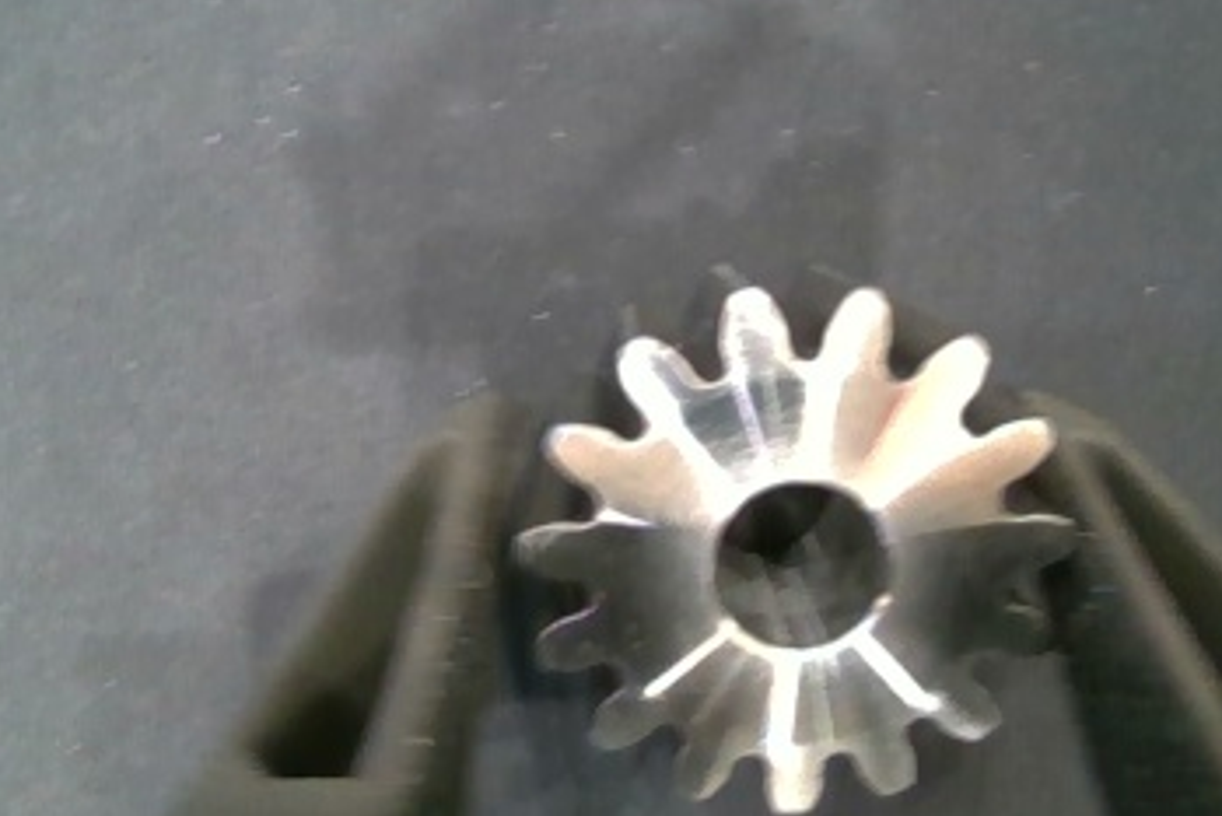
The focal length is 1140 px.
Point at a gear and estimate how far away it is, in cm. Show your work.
Position in the image: (803, 562)
Edge pixels: (548, 443), (1028, 649)
Apparent size = √((1028 − 548)² + (649 − 443)²) = 522 px
Real size ≈ 4.5 cm
Distance from the camera = focal length × real size / apparent size = 1140 × 4.5 / 522 = 9.8 cm
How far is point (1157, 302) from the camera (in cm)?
12.5
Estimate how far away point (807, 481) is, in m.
0.094
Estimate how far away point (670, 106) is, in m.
0.118
